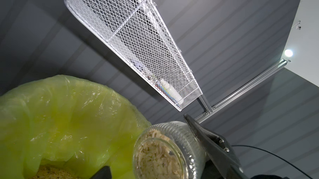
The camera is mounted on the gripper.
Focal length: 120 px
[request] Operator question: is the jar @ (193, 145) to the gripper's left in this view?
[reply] no
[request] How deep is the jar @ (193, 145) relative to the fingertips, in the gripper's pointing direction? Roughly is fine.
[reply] 1 inch
